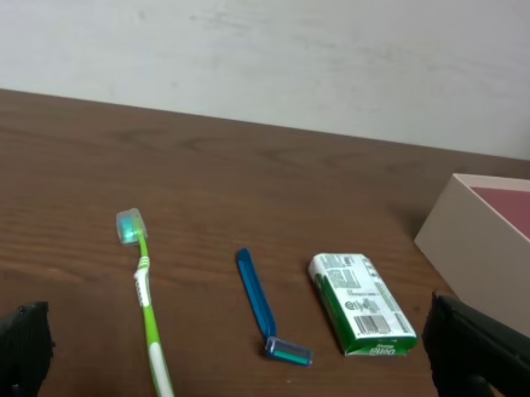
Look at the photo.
Query: Turning the image 90 degrees counterclockwise, in which half would the green packet located at (374, 329) land, top or bottom? Return JSON.
Result: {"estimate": "top"}
Query: Taking x to grow rightward, would the offset dx = x_centre - x_object for the green packet located at (374, 329) be positive or negative? Return JSON.
Result: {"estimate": "negative"}
